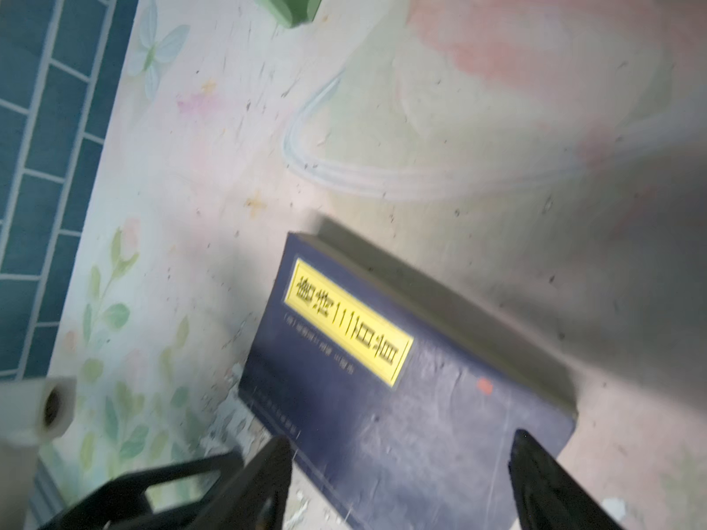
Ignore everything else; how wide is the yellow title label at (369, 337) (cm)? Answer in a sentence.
To grasp the yellow title label at (369, 337), the gripper must open about 2.7 centimeters.
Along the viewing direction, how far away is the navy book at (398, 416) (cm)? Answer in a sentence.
Measured from the camera, the navy book at (398, 416) is 15.7 centimeters away.
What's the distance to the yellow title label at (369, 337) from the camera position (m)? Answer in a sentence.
In camera coordinates, the yellow title label at (369, 337) has a depth of 0.165 meters.
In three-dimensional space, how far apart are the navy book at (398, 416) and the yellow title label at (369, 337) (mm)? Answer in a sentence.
The navy book at (398, 416) and the yellow title label at (369, 337) sit about 41 millimeters from each other.
